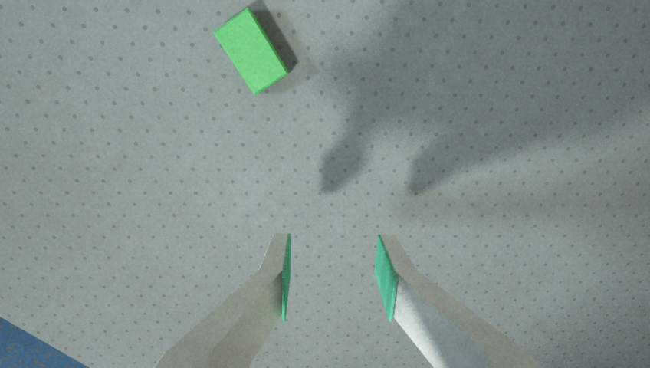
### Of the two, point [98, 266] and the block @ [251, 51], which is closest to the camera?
The block @ [251, 51]

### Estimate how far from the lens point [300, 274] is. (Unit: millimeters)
192 mm

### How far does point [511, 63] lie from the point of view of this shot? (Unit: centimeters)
15.6 cm

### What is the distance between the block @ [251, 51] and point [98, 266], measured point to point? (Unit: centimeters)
15.0 cm

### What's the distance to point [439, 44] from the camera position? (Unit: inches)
6.0 in

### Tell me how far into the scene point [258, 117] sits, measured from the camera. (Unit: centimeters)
16.0 cm

